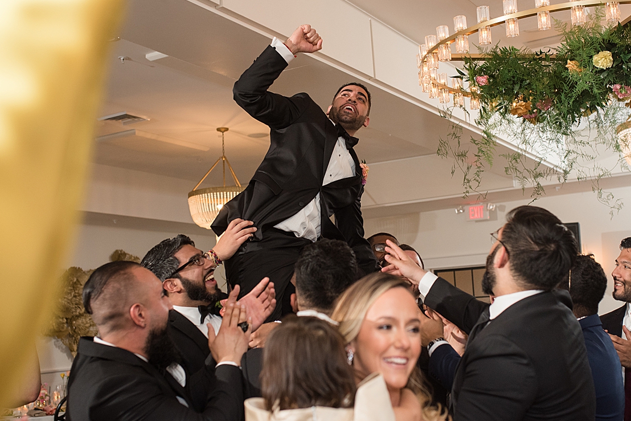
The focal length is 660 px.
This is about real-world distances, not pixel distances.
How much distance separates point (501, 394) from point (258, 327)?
1.22 meters

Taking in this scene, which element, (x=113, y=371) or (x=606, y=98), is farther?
(x=606, y=98)

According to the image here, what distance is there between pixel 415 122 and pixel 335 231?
3306mm

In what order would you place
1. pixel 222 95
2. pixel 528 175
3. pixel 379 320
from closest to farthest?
pixel 379 320
pixel 222 95
pixel 528 175

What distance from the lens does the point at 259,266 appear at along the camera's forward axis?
347 cm

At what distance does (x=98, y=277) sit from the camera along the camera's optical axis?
2546 millimetres

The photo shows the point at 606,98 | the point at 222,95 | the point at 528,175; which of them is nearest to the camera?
the point at 606,98

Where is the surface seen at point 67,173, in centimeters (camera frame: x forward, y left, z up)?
(24, 9, 1)

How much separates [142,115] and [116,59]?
1.88 m

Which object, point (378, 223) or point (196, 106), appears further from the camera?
point (378, 223)

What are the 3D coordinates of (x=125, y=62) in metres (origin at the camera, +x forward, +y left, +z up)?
(6.59, 1.87, 1.46)

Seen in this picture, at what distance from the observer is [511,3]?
157 inches

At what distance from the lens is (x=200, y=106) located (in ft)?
26.2

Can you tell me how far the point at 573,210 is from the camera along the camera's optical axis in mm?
11204

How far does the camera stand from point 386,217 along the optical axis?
12867mm

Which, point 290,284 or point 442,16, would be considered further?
point 442,16

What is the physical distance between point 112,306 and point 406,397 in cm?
115

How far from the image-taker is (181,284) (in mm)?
3322

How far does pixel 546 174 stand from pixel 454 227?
351 centimetres

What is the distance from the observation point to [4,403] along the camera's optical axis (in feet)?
0.78

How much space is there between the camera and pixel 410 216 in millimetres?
12700

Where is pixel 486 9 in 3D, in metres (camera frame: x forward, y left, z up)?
(4.18, -1.11, 1.30)

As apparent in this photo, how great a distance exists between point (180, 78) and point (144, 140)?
7.71 ft
